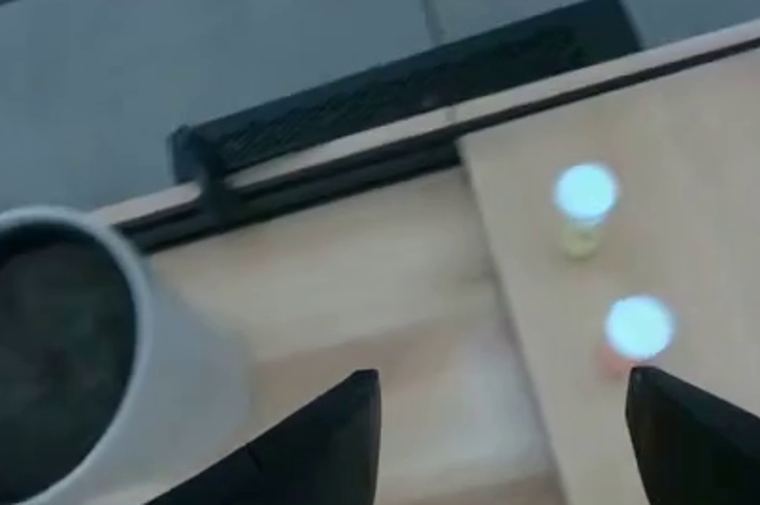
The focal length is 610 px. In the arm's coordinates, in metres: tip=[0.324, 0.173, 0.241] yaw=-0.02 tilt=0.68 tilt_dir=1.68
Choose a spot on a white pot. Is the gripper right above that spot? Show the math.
White pot: at (27, 360)
Where the gripper would land: (513, 464)
Error right in the picture ≈ -0.212 m
Error up in the picture ≈ 0.039 m
Picture right, in the arm's axes = (cos(yaw), sin(yaw)) = (cos(-0.02), sin(-0.02)) = (1.000, -0.020)
Picture up, in the arm's axes = (-sin(yaw), cos(yaw)) = (0.020, 1.000)
Move = error right × picture right + error up × picture up = -0.212 × (1.000, -0.020) + 0.039 × (0.020, 1.000) = (-0.211, 0.043) m
Goal = tip + move = (0.324, 0.173) + (-0.211, 0.043) = (0.113, 0.216) m
Length of the move = √((-0.211)² + 0.043²) = 0.215 m
Lined up (within 0.02 m)? 0.215 ≥ 0.02, so no
